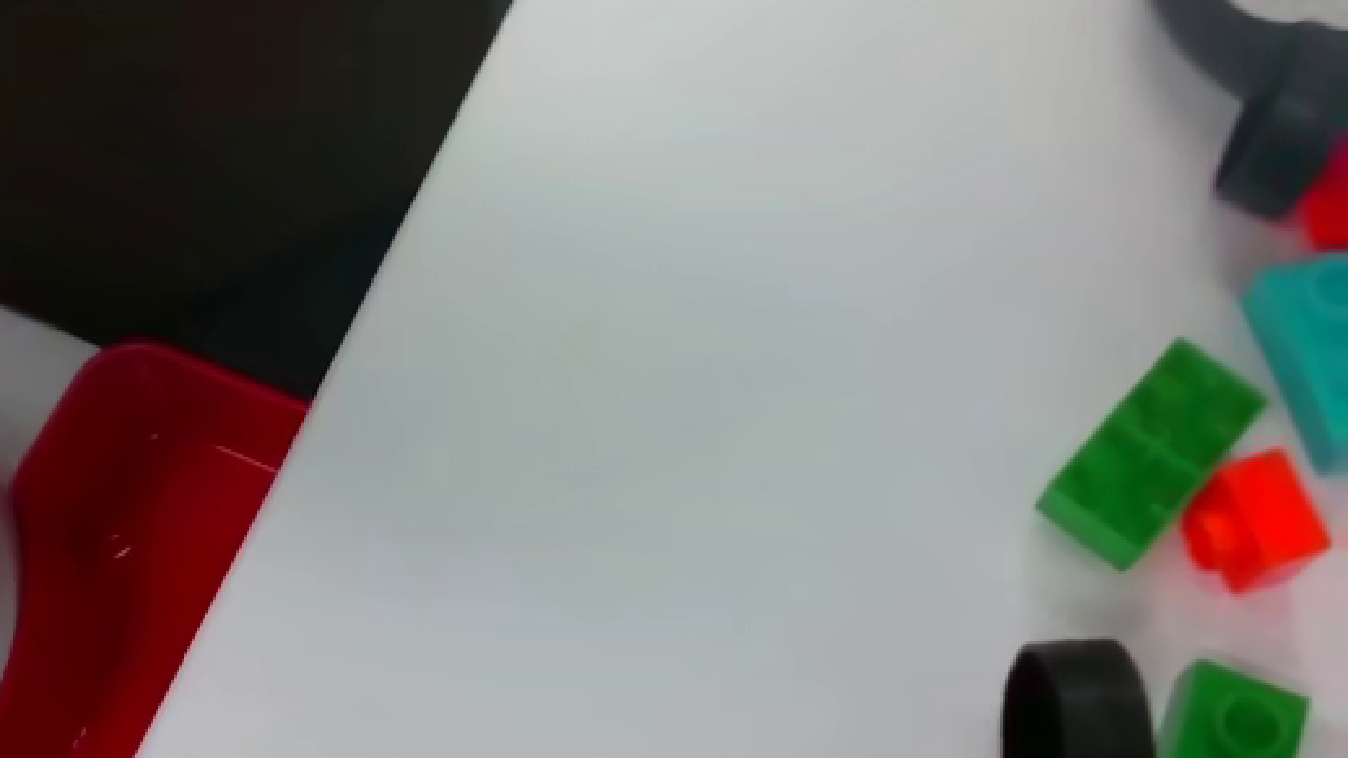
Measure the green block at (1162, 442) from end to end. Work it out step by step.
Real size ~ 3.4 cm
Edges: (1078, 540), (1226, 369)
Size in the image = sqrt((1226 - 1078)**2 + (540 - 369)**2) = 226 px
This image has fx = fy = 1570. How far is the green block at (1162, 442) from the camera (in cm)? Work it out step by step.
Depth = focal length * real size / size in the image = 1570 * 3.4 / 226 = 23.6 cm
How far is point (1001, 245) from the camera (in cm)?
25.5
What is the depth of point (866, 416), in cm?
24.6
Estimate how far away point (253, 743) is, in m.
0.232
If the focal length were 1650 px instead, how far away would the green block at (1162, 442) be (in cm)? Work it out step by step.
Depth = focal length * real size / size in the image = 1650 * 3.4 / 226 = 24.8 cm
